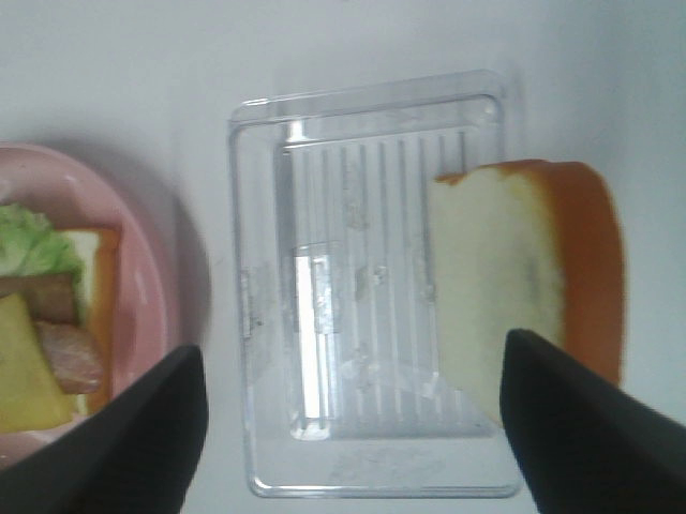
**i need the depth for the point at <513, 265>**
18.7 centimetres

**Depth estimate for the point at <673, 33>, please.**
27.3 centimetres

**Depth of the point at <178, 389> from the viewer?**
10.1 centimetres

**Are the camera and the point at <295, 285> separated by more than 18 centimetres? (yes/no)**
Yes

